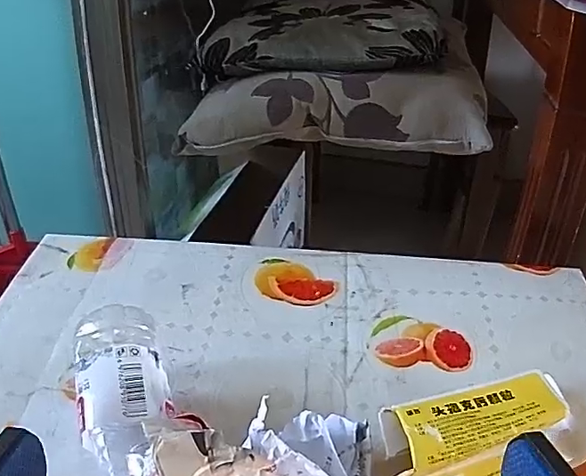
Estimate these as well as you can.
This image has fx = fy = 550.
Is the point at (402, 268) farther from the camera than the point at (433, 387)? yes
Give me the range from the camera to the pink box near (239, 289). I can't answer that: there isn't a pink box in the photo.
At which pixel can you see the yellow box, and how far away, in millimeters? (470, 440), 279 mm
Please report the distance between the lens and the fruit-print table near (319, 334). approx. 421 mm
